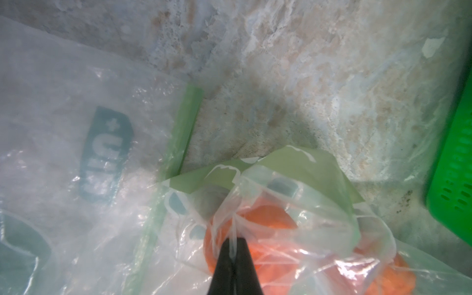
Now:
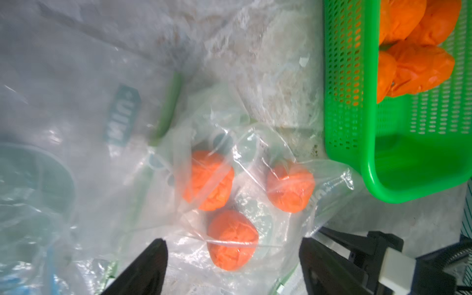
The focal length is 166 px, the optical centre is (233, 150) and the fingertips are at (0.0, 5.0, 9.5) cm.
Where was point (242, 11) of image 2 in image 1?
out of view
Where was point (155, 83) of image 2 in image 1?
[154, 102]
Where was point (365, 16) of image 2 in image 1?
out of view
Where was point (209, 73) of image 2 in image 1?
[249, 79]
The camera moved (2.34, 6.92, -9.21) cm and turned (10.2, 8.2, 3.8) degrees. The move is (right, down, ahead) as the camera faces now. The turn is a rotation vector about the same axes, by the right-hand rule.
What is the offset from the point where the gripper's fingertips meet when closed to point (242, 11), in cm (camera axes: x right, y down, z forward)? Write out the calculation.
Same point in image 1: out of view, so can't triangulate
Depth by eye ≈ 22.4 cm
Right of the camera ≈ 1.2 cm
Down from the camera ≈ -17.6 cm
Offset = (right, down, depth) - fingertips = (1.2, -17.6, 22.4) - (0.0, 5.0, 9.5) = (1.2, -22.6, 12.9) cm
Between the fingers? no
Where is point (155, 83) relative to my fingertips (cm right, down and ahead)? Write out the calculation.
Same point in image 1: (154, 102)
Lens distortion: small
Without the rotation = (154, 102) rotated by (-10.2, -8.2, -3.8) degrees = (124, 136)
Disparity in y = 136 - 83 = 53 px
Pixels from centre = 136 - 150 = -14 px
Depth = (focal length * move down - pixels from centre * move ahead) / disparity = (166 * 6.92 - (-14) * (-9.21)) / 53 = (1148.72 - 128.94) / 53 = 1019.78 / 53 = 19.2 cm
Right of the camera ≈ -9.1 cm
Down from the camera ≈ -7.3 cm
Offset = (right, down, depth) - fingertips = (-9.1, -7.3, 19.2) - (0.0, 5.0, 9.5) = (-9.1, -12.3, 9.7) cm
Between the fingers? no
